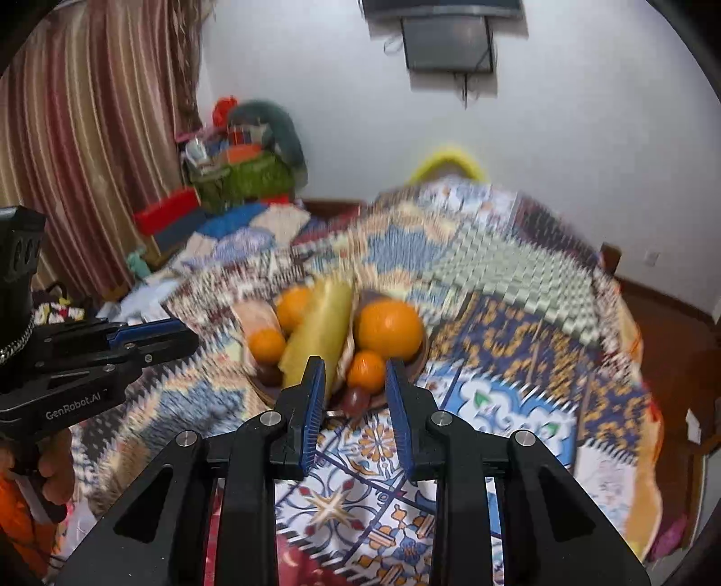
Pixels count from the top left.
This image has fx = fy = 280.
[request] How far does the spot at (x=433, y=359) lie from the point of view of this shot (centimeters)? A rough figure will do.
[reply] 26 cm.
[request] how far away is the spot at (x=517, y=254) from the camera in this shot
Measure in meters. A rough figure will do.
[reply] 0.41 m.
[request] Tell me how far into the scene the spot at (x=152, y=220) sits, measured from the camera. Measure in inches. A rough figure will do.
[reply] 34 in.
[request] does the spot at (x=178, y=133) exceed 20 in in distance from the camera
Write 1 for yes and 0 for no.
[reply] 1
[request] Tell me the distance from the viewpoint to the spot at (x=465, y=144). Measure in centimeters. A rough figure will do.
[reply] 110 cm.
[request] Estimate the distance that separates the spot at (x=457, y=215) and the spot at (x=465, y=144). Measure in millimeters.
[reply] 922 mm.
